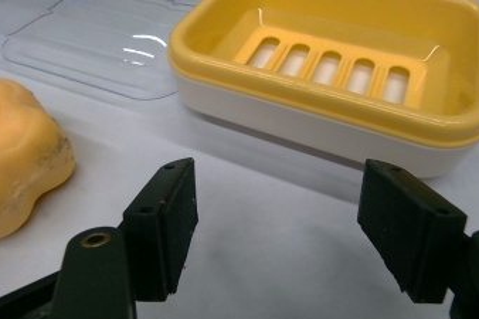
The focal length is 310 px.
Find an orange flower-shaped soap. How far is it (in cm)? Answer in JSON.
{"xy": [0, 155], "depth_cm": 10.4}
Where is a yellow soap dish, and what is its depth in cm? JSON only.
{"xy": [347, 78], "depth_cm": 15.5}
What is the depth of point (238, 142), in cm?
14.4
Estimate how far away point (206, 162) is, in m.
0.138
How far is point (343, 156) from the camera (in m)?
0.127
